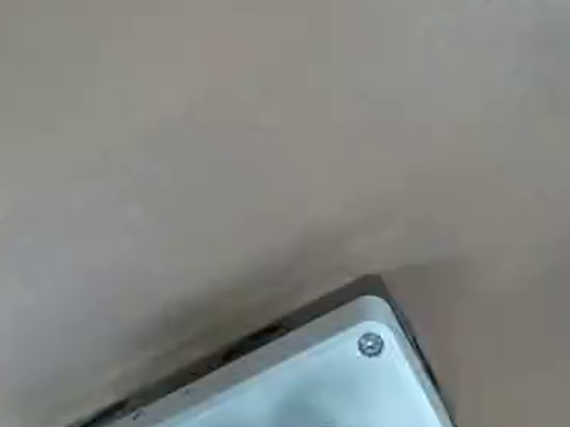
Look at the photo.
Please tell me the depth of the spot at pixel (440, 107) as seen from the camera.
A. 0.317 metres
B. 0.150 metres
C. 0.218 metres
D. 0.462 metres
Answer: C
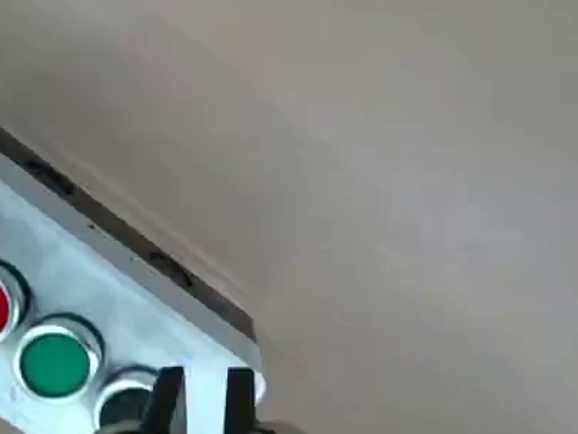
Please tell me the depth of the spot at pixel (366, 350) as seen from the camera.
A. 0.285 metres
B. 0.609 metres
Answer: A
